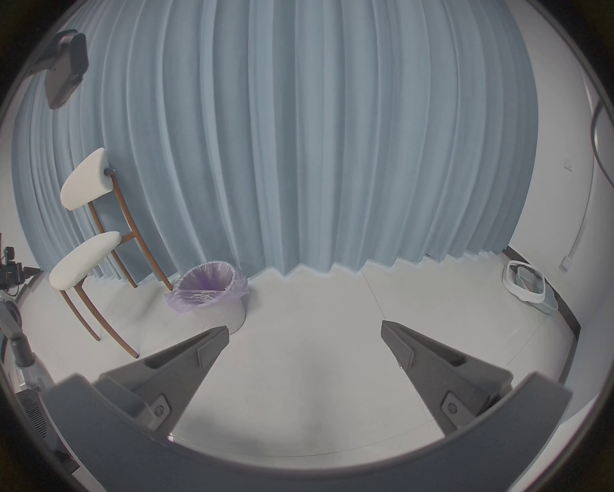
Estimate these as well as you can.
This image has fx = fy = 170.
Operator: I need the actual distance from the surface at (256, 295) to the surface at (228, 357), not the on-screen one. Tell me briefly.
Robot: Around 304 millimeters.
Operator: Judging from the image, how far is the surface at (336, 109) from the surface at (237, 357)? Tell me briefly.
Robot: Looks like 909 millimeters.
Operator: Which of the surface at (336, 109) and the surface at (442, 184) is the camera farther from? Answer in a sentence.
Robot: The surface at (442, 184), it's more distant.
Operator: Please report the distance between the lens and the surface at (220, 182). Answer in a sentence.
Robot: The surface at (220, 182) sits about 545 millimeters away.
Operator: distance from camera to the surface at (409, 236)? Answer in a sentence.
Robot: That's 783 millimeters.
